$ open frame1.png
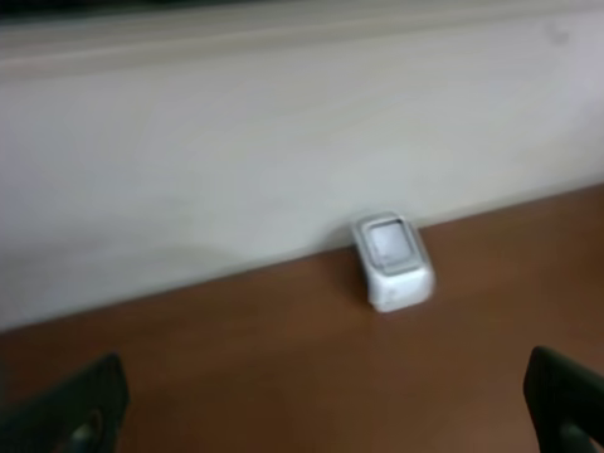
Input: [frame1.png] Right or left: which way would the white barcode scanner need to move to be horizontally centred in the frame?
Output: Left
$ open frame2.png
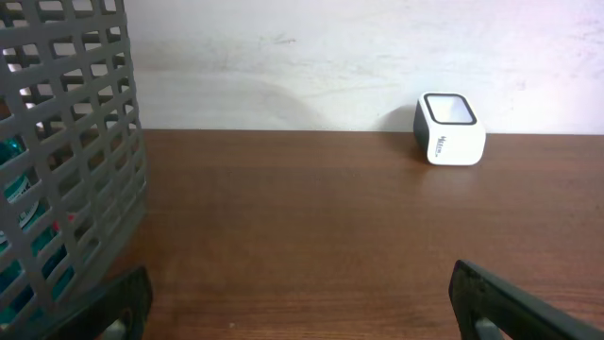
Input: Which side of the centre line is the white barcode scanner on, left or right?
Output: Right
